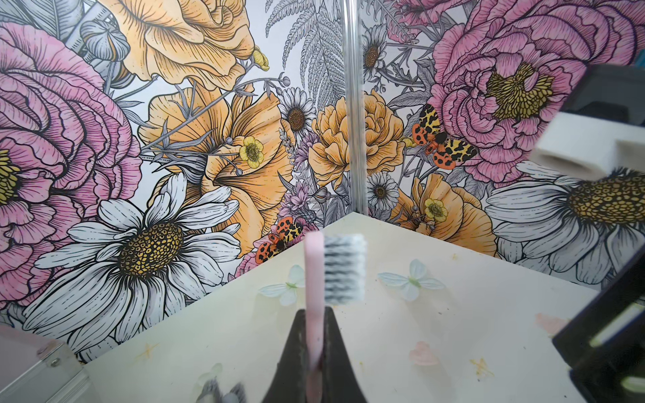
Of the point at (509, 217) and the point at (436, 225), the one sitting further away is the point at (436, 225).
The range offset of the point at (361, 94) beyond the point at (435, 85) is 14.5 centimetres.
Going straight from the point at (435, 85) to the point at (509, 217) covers 31.6 centimetres.
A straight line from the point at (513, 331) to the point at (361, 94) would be 59.1 centimetres long.
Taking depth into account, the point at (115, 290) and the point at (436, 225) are 71.0 centimetres apart.
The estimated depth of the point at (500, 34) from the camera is 41.3 centimetres.
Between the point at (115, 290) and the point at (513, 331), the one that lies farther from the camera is the point at (115, 290).
